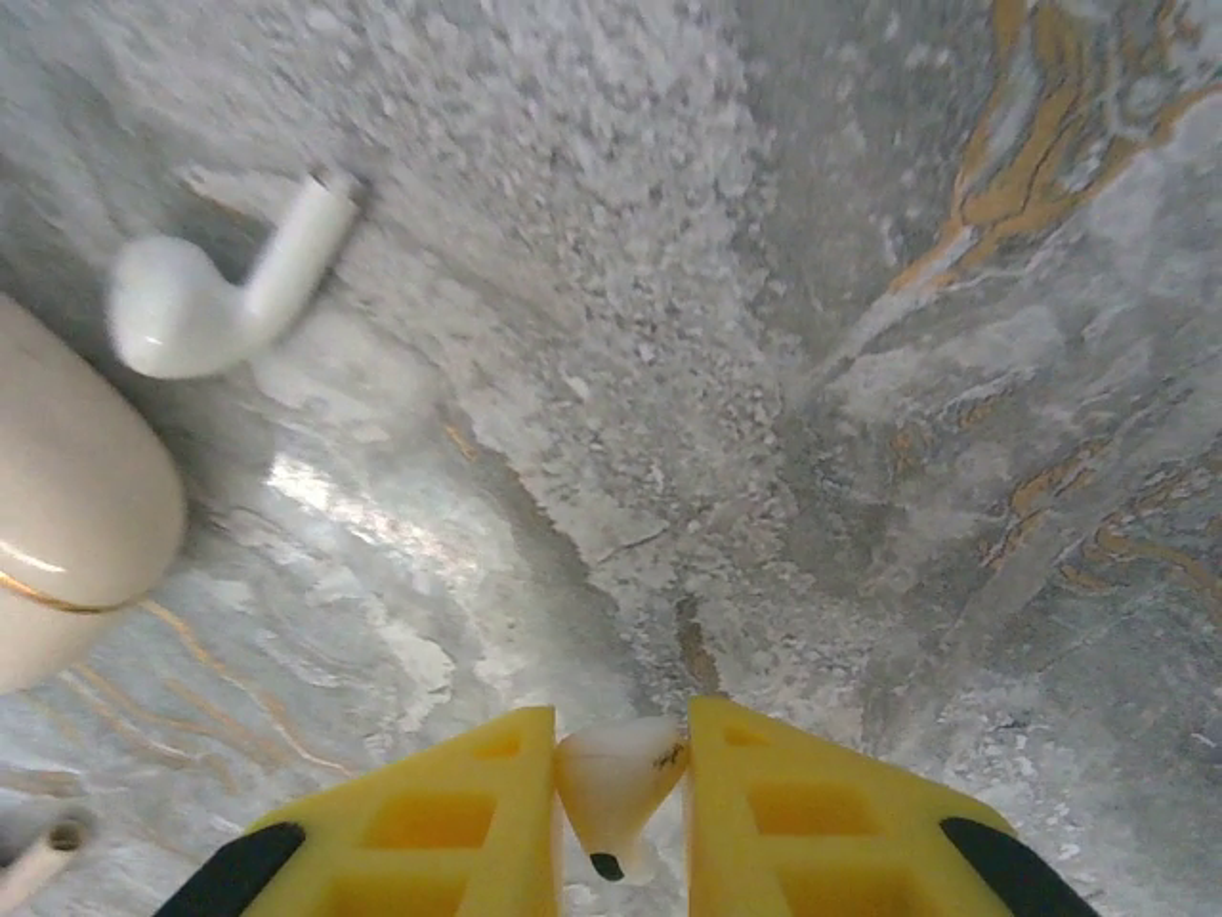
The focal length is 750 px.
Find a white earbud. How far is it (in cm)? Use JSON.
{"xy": [184, 323], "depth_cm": 8.3}
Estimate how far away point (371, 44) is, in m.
0.080
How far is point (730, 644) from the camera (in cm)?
10.4
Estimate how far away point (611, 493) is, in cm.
9.7
